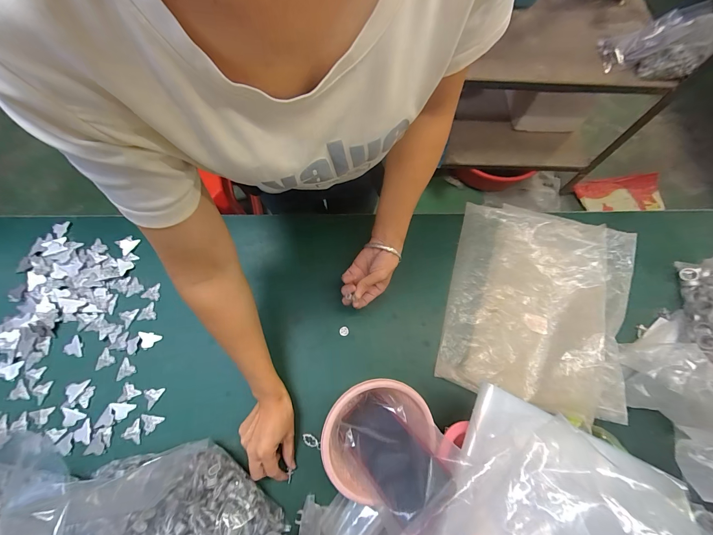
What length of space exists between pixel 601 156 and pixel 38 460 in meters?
1.888

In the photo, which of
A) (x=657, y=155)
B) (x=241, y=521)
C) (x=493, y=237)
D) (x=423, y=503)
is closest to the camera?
(x=423, y=503)

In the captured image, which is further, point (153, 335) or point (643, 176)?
point (643, 176)

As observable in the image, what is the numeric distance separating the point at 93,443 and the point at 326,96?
1.930ft

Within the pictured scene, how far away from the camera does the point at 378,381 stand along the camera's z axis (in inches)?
15.67

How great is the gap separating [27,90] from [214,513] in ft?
1.577

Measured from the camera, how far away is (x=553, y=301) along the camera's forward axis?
54.0 centimetres

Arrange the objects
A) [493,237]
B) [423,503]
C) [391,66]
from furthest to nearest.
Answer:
[493,237] > [423,503] > [391,66]

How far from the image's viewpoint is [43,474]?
411 mm

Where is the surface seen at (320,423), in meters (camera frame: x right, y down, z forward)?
(-0.056, 0.247, 0.474)

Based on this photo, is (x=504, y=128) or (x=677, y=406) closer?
(x=677, y=406)

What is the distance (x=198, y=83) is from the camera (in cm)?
20.4

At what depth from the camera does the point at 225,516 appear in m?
0.379

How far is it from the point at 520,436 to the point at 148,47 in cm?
49.3

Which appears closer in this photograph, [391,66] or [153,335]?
[391,66]

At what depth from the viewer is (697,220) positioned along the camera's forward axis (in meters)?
0.590

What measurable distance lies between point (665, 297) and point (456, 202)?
0.961m

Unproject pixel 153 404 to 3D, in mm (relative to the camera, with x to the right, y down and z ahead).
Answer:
(-322, 218, 478)

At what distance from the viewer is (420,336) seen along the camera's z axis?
1.713ft

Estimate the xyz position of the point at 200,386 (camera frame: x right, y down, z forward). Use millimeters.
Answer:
(-260, 198, 500)

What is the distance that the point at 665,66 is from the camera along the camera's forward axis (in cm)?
88.1

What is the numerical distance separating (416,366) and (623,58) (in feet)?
3.851

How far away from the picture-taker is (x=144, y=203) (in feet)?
0.865
